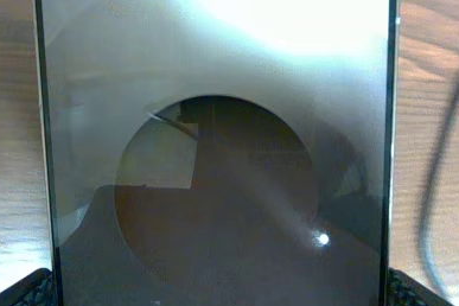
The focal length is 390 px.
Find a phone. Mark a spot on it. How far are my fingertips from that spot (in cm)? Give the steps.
Where the fingertips would meet: at (216, 293), depth: about 9.5 cm
Phone: at (218, 57), depth: about 8.4 cm
Ahead = object depth - fingertip depth = 8.4 - 9.5 = -1.1 cm
Right of the fingertips: about 0.1 cm
Down from the fingertips: about -5.5 cm
Total distance = sqrt(ahead^2 + right^2 + down^2) = sqrt((-1.1)^2 + 0.1^2 + (-5.5)^2) = 5.6 cm
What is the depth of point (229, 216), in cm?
8.9
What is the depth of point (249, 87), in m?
0.09
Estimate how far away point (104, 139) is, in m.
0.09
